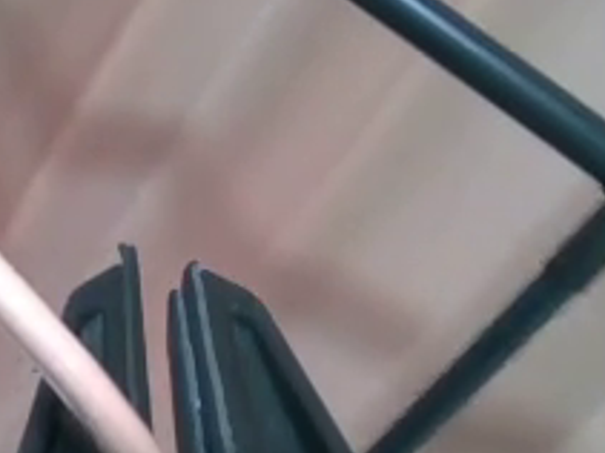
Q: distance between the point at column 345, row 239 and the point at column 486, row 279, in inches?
3.9 inches

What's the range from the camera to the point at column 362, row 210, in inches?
26.9 inches

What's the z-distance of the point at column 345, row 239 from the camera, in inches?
27.3 inches

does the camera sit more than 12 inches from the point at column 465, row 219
Yes

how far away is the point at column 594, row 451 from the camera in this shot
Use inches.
29.0 inches

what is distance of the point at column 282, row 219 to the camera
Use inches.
27.3 inches

